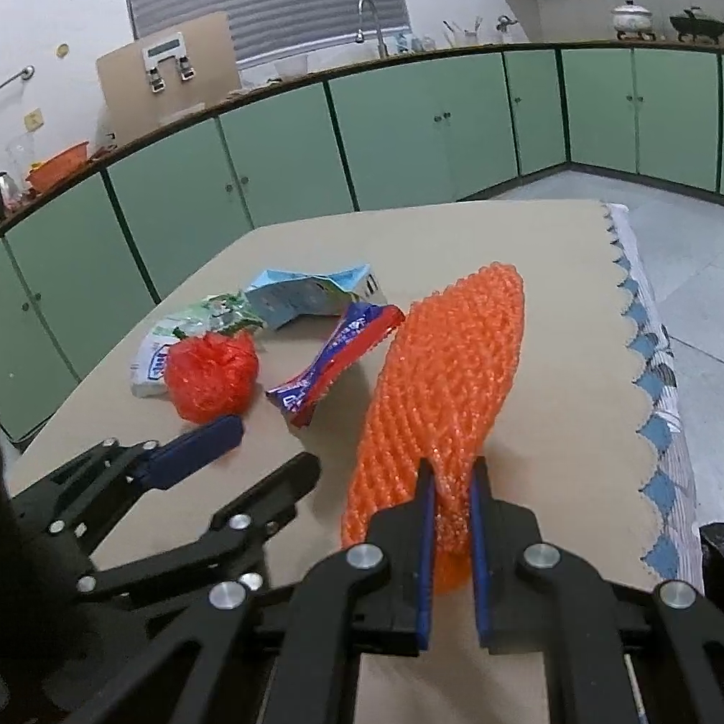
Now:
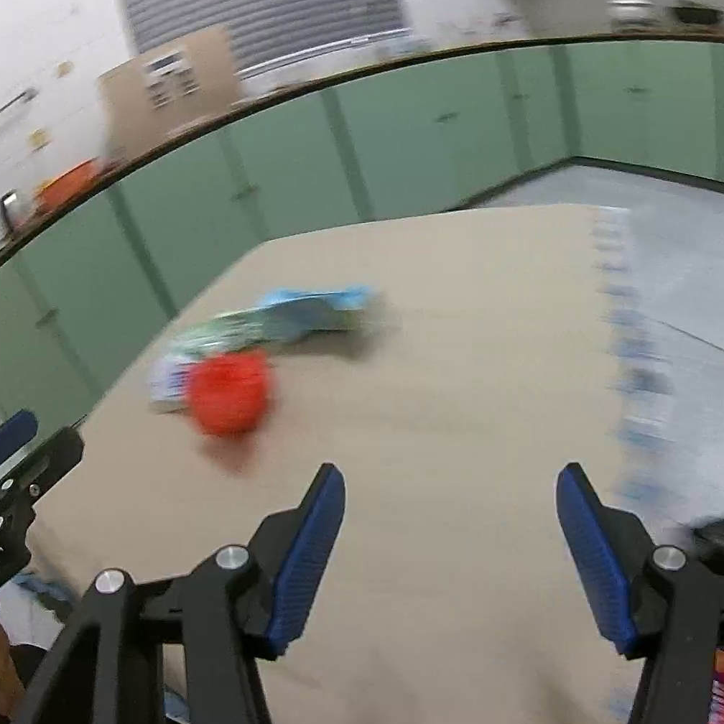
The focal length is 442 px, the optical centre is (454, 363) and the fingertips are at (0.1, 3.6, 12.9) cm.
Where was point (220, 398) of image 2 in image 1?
[201, 381]
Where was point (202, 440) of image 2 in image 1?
[180, 426]
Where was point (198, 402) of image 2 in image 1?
[177, 385]
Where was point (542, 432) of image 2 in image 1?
[547, 425]
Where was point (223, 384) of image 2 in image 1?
[205, 367]
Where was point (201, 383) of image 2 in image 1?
[181, 364]
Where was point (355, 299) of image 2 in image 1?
[351, 281]
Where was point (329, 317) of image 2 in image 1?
[321, 301]
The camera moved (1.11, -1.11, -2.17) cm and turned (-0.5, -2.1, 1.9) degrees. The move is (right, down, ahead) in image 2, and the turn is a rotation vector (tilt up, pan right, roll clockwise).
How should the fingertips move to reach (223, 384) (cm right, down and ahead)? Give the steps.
In image 1: (205, 367)
Lens distortion: too large to triangulate
Estimated depth ≈ 28.1 cm
Right of the camera ≈ -16.3 cm
Down from the camera ≈ 1.5 cm
Offset = (right, down, depth) − fingertips = (-16.3, 1.5, 28.1) − (0.1, 3.6, 12.9) = (-16.4, -2.1, 15.2) cm
Would closing now pinch that exact spot? no
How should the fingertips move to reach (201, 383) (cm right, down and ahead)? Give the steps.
In image 1: (181, 364)
Lens distortion: too large to triangulate
Estimated depth ≈ 27.6 cm
Right of the camera ≈ -17.9 cm
Down from the camera ≈ 1.4 cm
Offset = (right, down, depth) − fingertips = (-17.9, 1.4, 27.6) − (0.1, 3.6, 12.9) = (-18.0, -2.2, 14.7) cm
Would closing now pinch that exact spot? no
